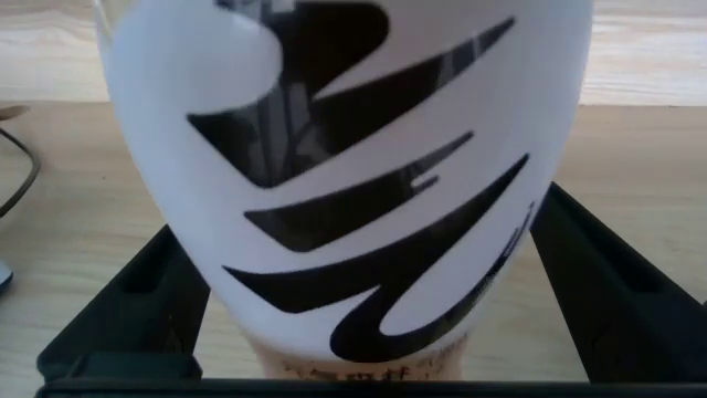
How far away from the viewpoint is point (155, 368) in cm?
6.1

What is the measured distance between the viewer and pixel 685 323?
68 millimetres

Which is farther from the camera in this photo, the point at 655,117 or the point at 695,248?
the point at 655,117

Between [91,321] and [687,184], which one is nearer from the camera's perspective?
[91,321]

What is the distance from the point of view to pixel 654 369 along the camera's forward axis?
0.07 meters

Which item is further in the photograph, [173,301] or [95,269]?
[95,269]

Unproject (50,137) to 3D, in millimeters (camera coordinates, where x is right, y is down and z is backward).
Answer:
(-324, -67, -386)

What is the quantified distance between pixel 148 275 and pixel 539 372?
17.1cm

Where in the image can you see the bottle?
(354,189)

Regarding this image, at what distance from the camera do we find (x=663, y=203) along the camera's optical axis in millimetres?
250

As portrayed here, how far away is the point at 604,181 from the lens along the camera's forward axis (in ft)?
0.89

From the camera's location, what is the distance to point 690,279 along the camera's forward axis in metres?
0.20

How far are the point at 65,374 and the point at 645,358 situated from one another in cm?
10.5

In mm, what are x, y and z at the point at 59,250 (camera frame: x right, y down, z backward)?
(-199, 34, -244)

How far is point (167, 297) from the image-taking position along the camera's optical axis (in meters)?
0.08

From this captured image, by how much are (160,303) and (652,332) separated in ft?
0.32

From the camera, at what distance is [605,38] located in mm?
321

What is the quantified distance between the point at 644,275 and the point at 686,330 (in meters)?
0.01
